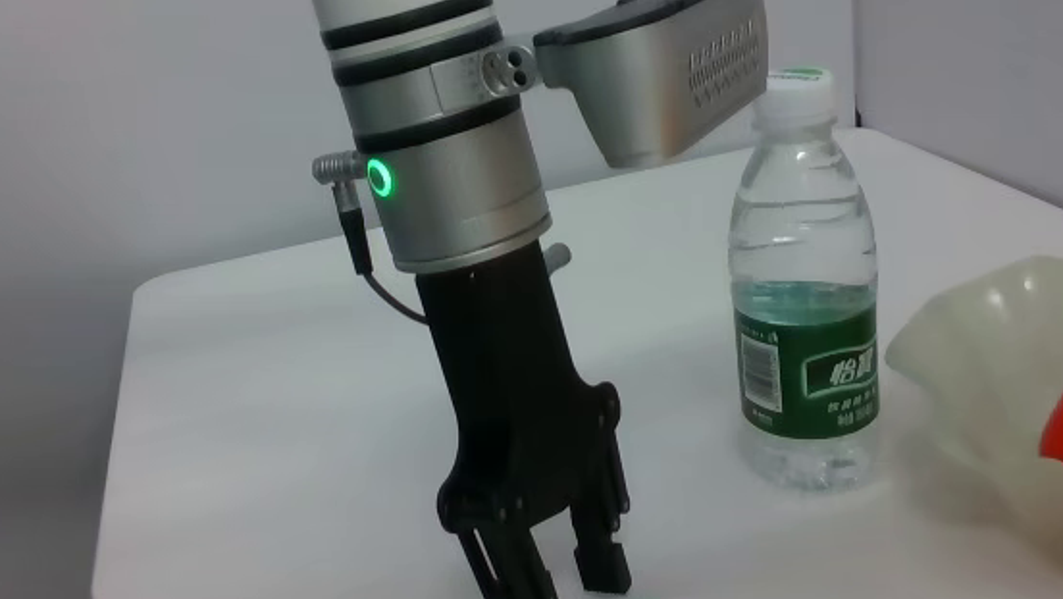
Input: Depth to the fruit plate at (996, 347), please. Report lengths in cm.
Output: 53.9 cm
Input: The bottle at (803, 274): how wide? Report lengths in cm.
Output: 5.7 cm
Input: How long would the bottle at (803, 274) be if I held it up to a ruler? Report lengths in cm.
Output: 18.0 cm
